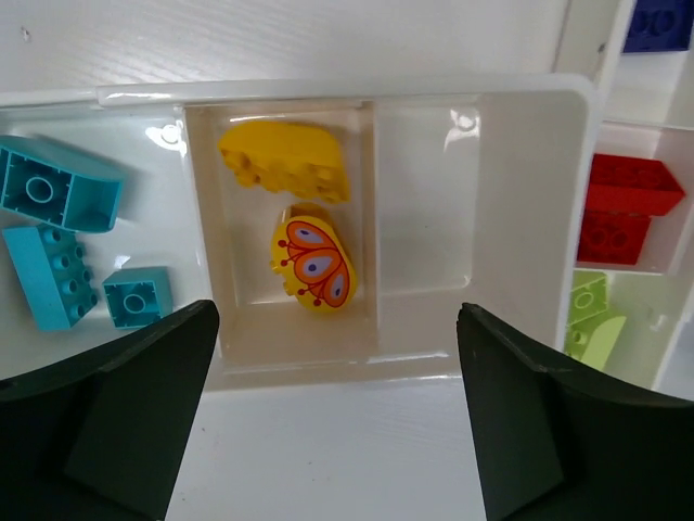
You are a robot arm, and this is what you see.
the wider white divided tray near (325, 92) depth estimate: 0.17m
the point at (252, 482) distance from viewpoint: 0.35m
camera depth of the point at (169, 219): 0.27m
